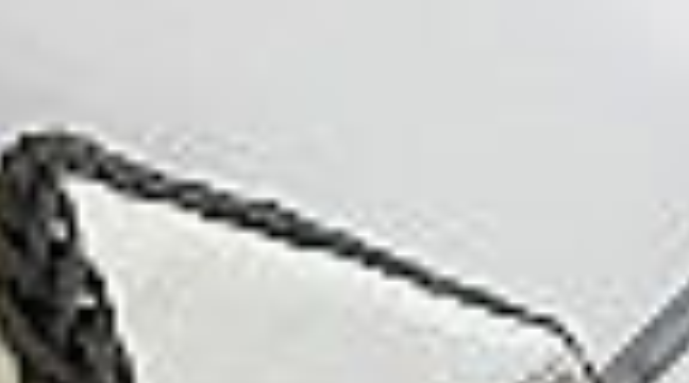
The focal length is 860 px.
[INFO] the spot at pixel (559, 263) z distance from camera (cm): 119.2
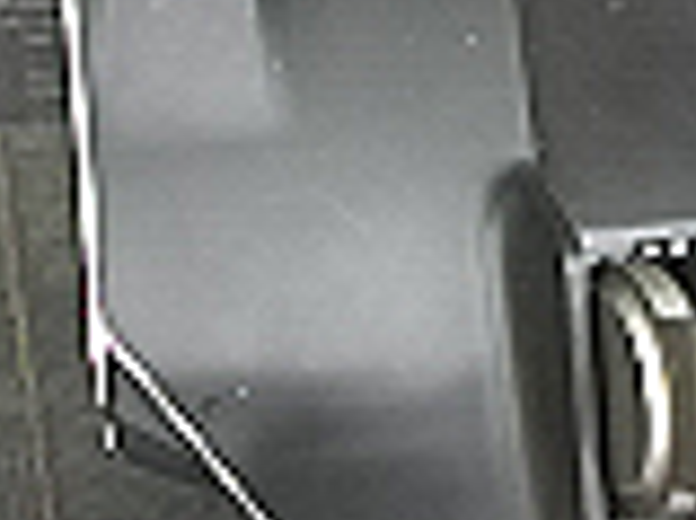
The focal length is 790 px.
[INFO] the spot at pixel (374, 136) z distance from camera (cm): 40.8
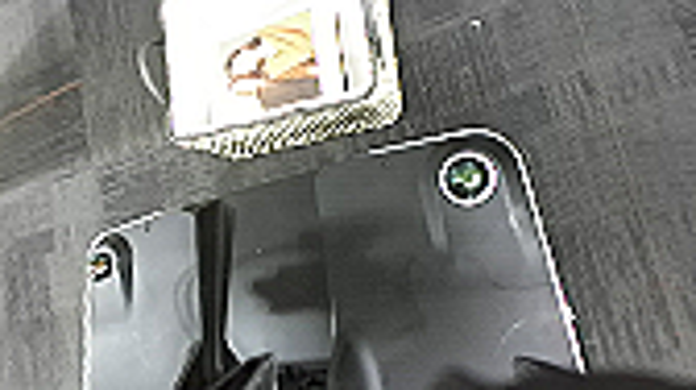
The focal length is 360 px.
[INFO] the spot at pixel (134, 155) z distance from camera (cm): 90.5
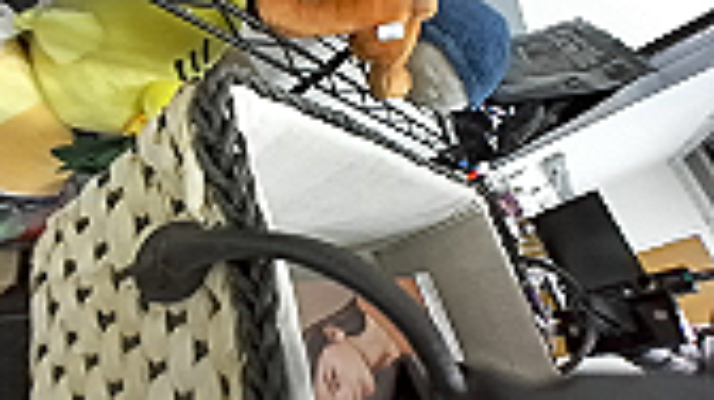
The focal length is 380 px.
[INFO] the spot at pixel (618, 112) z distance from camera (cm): 193.0
